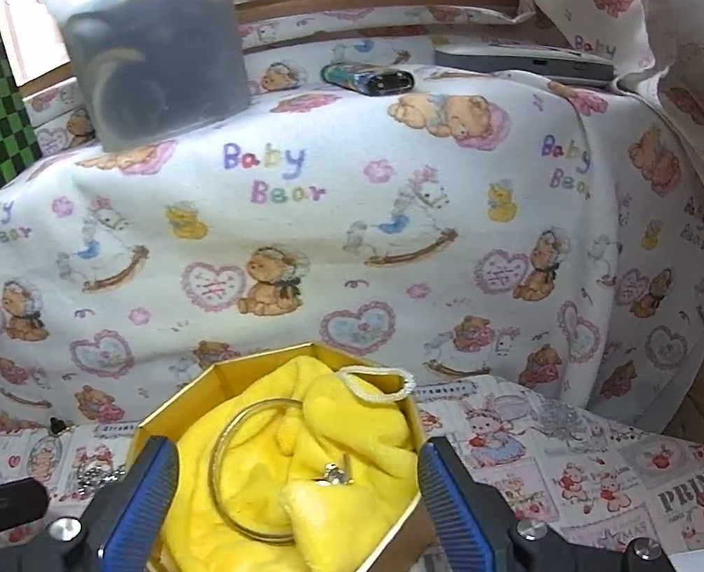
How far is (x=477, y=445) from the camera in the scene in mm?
188

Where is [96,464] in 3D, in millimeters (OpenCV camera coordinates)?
(-136, 94, 186)

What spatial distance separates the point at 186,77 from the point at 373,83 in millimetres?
77

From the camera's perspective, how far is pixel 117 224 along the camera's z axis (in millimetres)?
161

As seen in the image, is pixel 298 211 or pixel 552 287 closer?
pixel 298 211

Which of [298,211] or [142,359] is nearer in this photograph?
[298,211]

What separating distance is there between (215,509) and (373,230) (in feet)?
0.423

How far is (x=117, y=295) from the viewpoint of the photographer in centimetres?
17.8

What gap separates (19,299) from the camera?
0.166 m

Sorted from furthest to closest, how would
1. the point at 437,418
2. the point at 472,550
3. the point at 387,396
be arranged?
the point at 437,418 → the point at 387,396 → the point at 472,550

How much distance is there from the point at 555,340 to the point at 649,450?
0.281 ft

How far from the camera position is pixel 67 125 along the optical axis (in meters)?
0.222

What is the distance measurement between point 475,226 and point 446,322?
0.056m

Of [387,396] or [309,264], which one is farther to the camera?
[309,264]

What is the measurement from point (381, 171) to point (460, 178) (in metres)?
0.033

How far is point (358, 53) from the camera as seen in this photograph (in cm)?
23.1

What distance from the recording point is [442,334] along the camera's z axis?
21.5 cm

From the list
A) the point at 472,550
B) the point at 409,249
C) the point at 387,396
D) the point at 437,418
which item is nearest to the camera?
the point at 472,550

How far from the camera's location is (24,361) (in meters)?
0.186

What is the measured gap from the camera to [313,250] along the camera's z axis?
17.7 centimetres

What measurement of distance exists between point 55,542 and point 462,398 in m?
0.197

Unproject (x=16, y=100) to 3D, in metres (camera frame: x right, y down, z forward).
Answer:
(-0.209, -0.129, 0.196)

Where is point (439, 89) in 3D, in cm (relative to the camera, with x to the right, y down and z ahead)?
(3.7, -8.0, 16.0)
